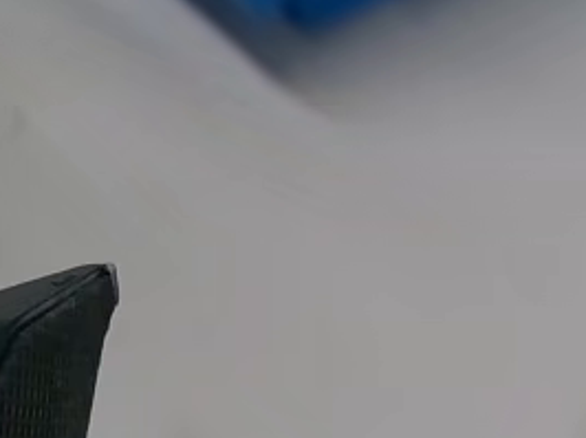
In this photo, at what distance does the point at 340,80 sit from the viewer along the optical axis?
24.6 cm

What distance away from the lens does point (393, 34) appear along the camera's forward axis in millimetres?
258

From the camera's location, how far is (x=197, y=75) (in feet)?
0.810

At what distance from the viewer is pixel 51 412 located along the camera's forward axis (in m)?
0.081

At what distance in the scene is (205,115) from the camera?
0.236m

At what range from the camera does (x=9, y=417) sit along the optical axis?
0.071m

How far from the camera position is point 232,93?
0.796 feet
